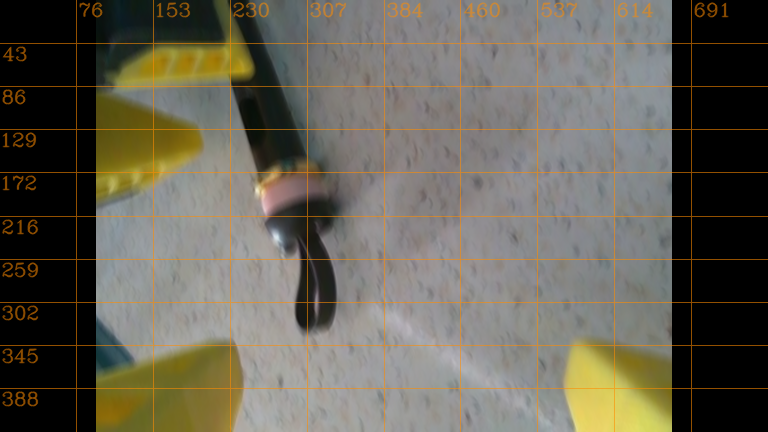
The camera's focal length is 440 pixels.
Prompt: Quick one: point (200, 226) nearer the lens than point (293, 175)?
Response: No.

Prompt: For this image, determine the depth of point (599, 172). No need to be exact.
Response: ~14 centimeters.

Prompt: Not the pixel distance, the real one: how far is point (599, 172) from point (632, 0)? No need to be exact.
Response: ~5 centimeters.

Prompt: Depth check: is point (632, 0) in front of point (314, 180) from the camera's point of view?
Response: Yes.

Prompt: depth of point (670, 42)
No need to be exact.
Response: ~13 centimeters.

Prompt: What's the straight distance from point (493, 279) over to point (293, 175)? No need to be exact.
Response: ~9 centimeters.

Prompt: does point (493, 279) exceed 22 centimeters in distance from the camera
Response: No.

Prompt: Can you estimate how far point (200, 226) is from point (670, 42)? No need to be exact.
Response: ~24 centimeters.

